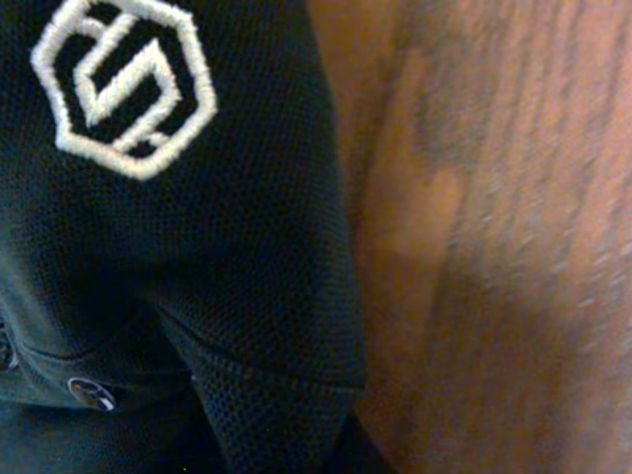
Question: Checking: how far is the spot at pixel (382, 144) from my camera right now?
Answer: ~86 mm.

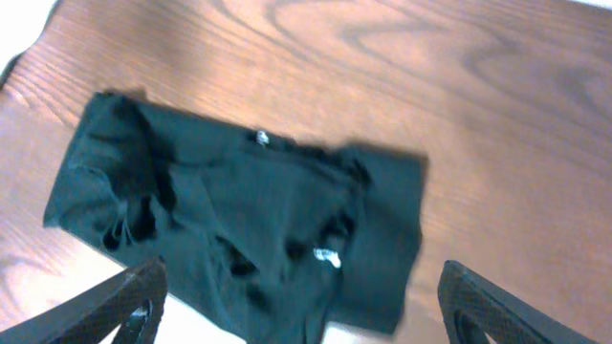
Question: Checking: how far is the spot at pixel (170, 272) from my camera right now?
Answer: ~366 mm.

